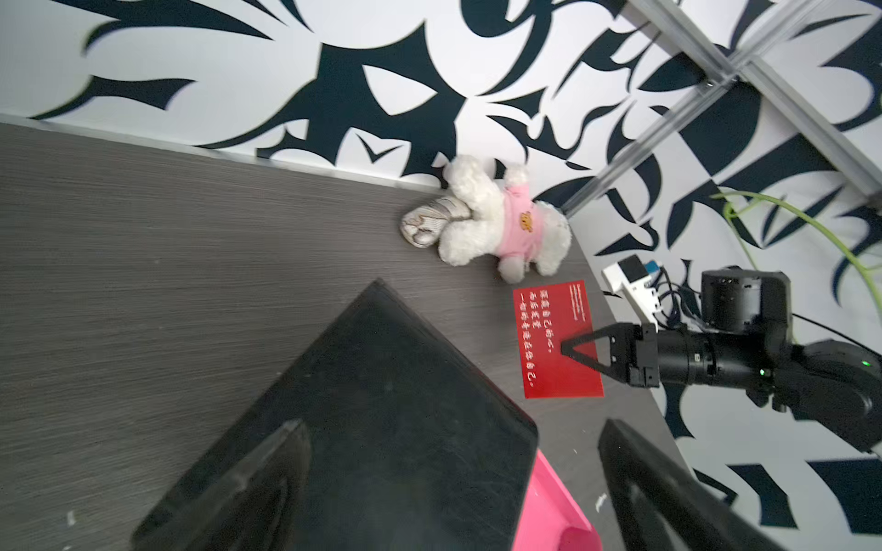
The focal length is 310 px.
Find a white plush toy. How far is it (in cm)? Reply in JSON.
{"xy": [516, 228], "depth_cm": 59.4}
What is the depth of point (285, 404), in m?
0.19
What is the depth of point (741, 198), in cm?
61.7
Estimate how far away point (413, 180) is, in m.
0.65
